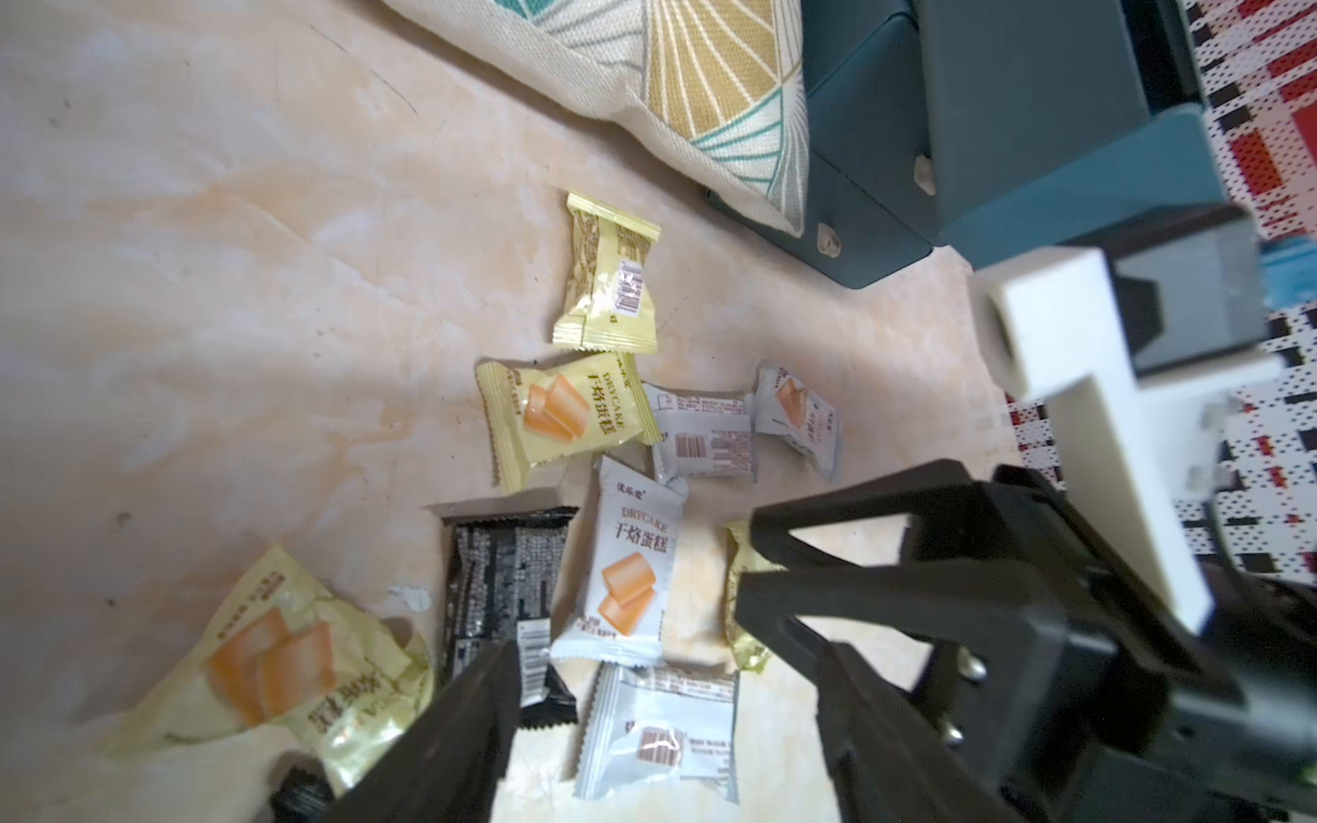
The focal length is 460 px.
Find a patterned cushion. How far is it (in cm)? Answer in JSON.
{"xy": [688, 70], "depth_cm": 19.6}
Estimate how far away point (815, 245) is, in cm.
36.7
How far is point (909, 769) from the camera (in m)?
0.062
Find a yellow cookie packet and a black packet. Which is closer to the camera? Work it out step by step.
Yellow cookie packet: pixel (578, 407), depth ≈ 21.8 cm
Black packet: pixel (505, 550), depth ≈ 18.3 cm
Depths: 18.3 < 21.8
Closer to the camera: black packet
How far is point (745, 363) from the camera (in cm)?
32.1
